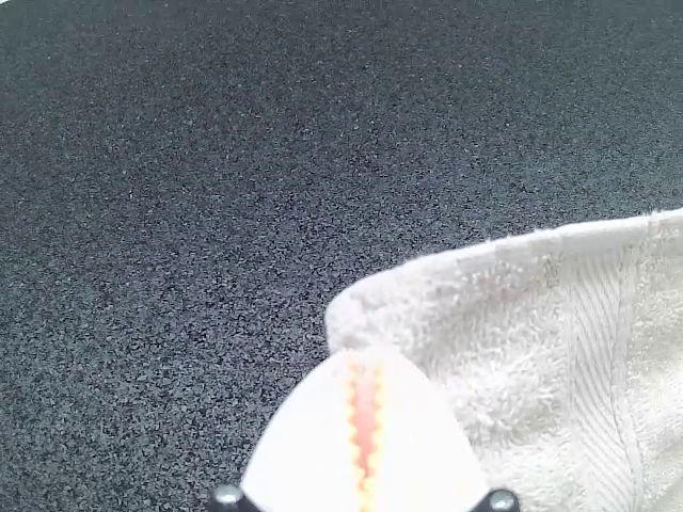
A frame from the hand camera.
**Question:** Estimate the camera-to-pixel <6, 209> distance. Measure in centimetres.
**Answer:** 25.2

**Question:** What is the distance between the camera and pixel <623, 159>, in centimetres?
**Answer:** 29.8

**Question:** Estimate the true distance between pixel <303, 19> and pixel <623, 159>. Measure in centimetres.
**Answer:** 22.7

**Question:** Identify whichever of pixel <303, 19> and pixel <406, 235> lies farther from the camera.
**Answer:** pixel <303, 19>

